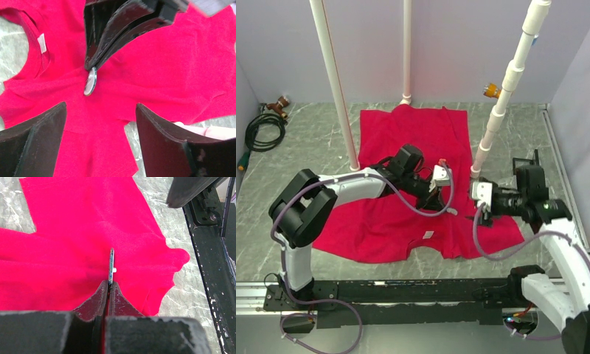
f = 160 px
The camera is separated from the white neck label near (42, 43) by 23.4 cm.
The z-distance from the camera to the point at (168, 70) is 36.4 cm.
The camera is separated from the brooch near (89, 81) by 20.5 cm.
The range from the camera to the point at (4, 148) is 6.0 cm.
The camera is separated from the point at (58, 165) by 25.4 cm.
